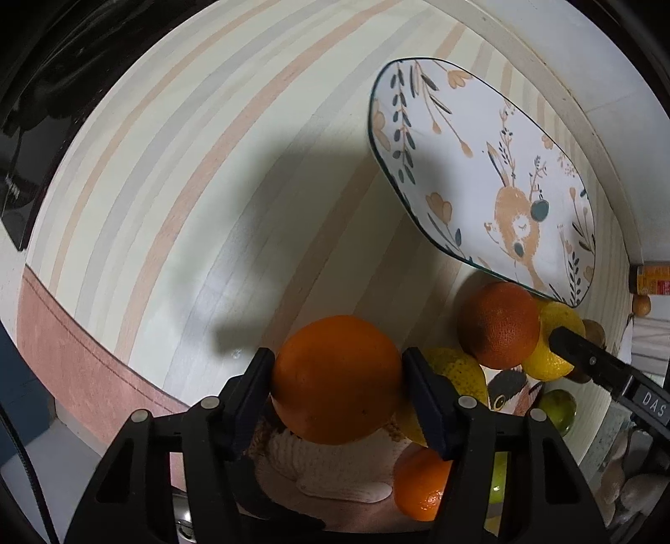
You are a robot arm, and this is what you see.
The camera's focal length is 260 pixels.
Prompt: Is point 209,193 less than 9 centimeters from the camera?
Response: No

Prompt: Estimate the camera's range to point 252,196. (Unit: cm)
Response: 12.9 centimeters

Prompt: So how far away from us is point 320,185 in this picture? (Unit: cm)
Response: 13.6 centimeters

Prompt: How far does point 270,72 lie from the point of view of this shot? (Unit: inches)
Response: 4.9 inches

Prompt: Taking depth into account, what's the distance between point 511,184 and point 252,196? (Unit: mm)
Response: 192 millimeters

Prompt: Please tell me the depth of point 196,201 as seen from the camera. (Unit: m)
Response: 0.122 meters

